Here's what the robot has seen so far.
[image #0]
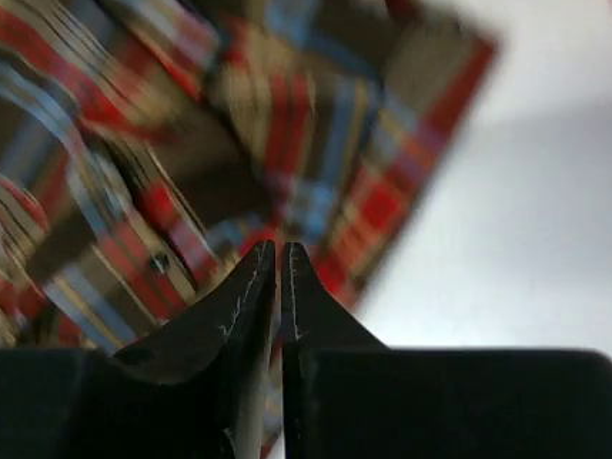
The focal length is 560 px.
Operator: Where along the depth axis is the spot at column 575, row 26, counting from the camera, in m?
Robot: 0.213 m
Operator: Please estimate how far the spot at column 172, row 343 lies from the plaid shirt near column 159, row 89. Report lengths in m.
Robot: 0.206 m
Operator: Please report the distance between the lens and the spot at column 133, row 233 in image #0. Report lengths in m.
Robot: 0.305 m
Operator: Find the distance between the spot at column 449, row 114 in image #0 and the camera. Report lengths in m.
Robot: 0.237 m
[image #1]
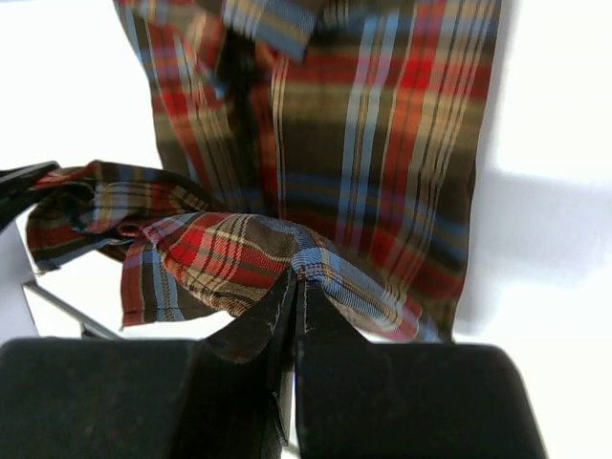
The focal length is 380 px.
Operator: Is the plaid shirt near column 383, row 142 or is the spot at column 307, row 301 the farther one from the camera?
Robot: the plaid shirt near column 383, row 142
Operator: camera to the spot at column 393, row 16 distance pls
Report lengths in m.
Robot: 0.207 m
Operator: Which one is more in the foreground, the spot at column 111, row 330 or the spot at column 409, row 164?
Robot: the spot at column 409, row 164
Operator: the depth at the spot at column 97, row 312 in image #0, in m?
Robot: 0.320 m
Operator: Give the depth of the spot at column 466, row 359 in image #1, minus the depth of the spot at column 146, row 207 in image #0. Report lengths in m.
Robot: -0.267 m
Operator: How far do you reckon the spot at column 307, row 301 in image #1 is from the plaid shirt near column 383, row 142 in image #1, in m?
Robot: 0.155 m
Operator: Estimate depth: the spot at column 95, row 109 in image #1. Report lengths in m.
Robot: 0.395 m
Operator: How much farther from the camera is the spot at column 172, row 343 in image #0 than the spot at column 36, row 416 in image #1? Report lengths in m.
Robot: 0.053 m
